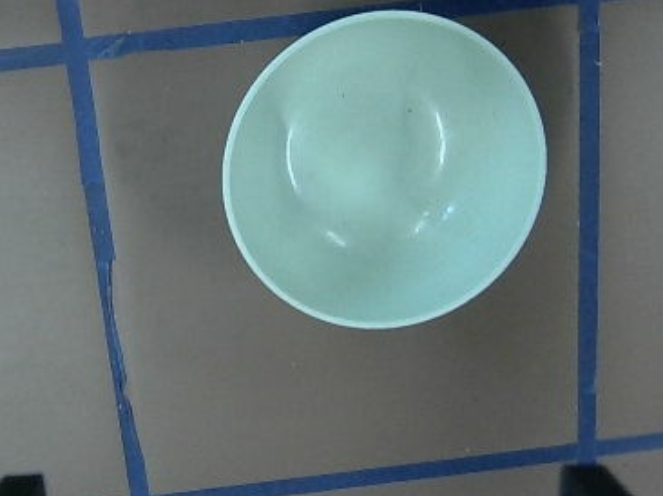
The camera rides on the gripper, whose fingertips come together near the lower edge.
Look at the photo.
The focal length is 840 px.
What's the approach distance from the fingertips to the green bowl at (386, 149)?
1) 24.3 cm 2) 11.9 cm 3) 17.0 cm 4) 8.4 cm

1

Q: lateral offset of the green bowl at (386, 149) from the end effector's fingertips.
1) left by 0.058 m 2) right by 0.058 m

2

